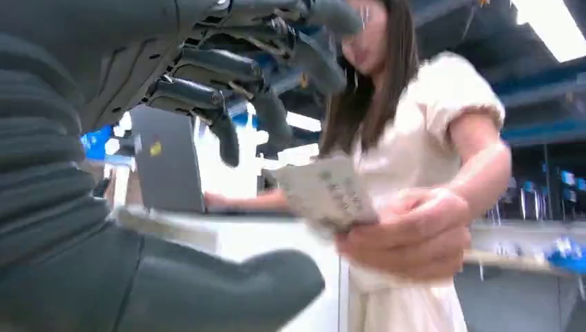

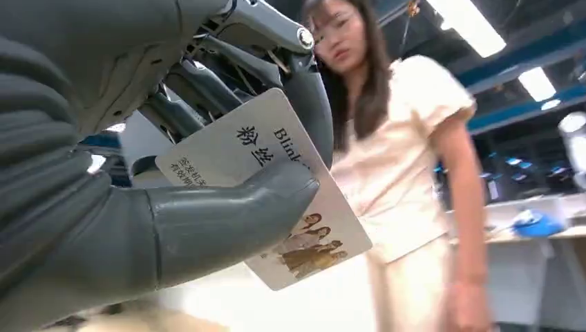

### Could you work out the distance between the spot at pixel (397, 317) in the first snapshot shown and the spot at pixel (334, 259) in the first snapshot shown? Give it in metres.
Around 0.123 metres.

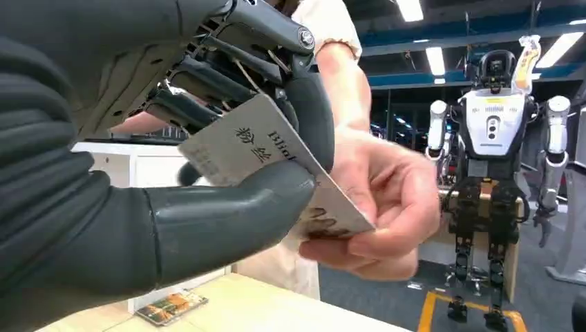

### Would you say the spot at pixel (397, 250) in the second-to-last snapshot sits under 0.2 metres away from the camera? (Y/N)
N

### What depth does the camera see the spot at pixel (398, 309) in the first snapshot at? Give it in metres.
I'd say 0.424 metres.

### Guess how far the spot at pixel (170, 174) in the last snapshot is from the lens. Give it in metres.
I'd say 0.460 metres.

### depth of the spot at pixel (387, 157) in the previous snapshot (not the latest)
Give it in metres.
I'd estimate 0.551 metres.

